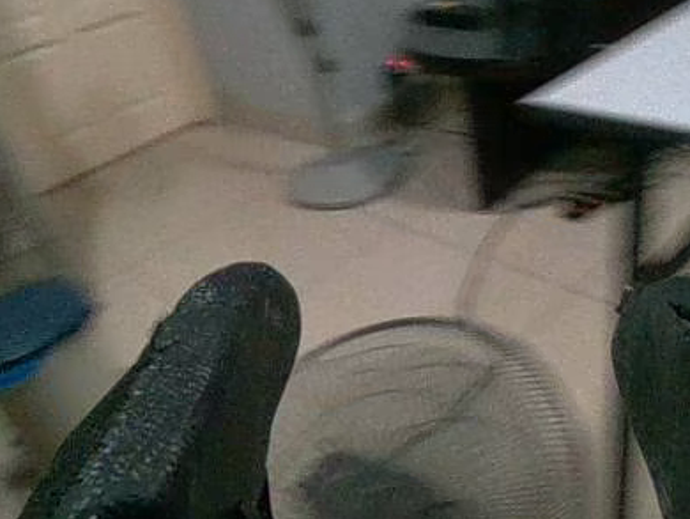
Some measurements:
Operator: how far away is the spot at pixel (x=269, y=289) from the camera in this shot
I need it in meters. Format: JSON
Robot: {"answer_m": 0.095}
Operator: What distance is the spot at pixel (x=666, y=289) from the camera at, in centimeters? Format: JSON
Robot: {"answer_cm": 9.0}
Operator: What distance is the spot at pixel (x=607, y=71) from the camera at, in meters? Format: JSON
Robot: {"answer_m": 0.617}
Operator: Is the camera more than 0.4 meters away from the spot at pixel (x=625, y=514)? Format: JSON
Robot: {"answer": true}
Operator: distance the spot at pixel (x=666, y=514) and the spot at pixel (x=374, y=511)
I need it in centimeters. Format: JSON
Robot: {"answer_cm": 81.1}
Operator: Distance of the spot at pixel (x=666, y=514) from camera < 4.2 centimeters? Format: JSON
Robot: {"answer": false}
